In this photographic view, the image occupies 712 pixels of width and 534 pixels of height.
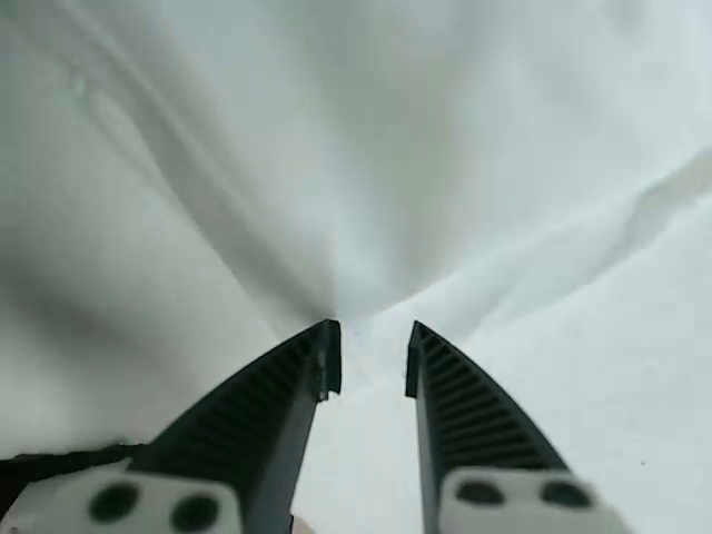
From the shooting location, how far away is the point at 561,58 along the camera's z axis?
0.367ft

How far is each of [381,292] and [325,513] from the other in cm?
10.2

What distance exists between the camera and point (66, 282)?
15.2 centimetres

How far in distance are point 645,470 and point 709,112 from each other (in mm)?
119

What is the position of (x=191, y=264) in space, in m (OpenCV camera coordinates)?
(-0.045, 0.001, 0.145)

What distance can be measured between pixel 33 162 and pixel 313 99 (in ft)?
0.253

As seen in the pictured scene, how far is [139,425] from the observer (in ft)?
0.583

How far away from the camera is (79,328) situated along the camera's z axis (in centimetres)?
16.0

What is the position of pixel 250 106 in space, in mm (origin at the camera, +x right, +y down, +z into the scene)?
(-24, -37, 123)

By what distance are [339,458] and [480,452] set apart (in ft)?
0.344

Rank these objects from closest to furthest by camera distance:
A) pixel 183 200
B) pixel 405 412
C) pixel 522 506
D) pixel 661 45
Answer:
pixel 522 506 < pixel 661 45 < pixel 183 200 < pixel 405 412

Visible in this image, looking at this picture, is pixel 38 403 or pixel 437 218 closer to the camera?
pixel 437 218

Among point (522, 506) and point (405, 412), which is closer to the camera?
point (522, 506)

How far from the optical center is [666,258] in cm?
13.2

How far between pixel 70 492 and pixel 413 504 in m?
0.144

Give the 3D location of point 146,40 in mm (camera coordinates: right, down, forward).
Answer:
(-47, -51, 118)

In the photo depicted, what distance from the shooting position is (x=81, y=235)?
0.471ft

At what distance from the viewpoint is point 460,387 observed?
10.3 centimetres

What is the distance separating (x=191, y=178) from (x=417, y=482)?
13.0cm

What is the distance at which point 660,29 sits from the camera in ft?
0.352

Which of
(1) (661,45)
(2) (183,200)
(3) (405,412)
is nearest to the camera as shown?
(1) (661,45)

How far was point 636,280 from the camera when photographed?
13.6cm
